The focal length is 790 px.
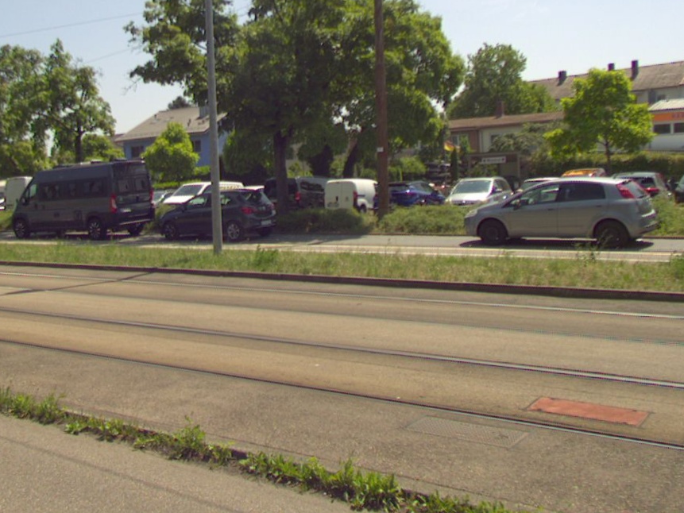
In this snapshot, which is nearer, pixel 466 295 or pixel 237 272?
pixel 466 295

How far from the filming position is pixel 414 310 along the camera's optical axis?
10.5 meters

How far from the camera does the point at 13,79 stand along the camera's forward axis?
3001 cm

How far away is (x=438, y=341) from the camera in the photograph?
8.31 metres

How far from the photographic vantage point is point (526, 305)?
10.6 m

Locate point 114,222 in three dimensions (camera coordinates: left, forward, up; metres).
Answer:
(7.46, 25.26, 1.05)

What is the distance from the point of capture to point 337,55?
79.4 feet

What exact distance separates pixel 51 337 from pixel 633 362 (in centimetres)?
602

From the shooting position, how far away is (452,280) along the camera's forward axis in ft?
38.9

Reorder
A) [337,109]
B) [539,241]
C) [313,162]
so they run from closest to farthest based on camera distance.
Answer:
1. [539,241]
2. [337,109]
3. [313,162]

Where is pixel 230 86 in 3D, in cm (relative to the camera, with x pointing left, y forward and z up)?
(353, 2504, 532)

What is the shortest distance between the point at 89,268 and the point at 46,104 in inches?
584

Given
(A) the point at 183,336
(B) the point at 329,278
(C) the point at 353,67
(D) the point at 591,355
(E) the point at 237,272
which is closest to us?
(D) the point at 591,355

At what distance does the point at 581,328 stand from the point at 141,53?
62.6 ft

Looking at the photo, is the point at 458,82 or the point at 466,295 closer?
the point at 466,295

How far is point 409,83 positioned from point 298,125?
3593 millimetres

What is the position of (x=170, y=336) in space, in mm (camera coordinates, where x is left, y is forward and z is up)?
(1942, 8893, -889)

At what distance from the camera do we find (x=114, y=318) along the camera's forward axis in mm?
10092

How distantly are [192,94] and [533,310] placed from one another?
63.7ft

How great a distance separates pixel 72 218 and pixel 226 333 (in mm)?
18904

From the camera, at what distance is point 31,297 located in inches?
501

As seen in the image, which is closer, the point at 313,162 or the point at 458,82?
the point at 313,162

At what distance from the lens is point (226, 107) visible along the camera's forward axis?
25.0 m
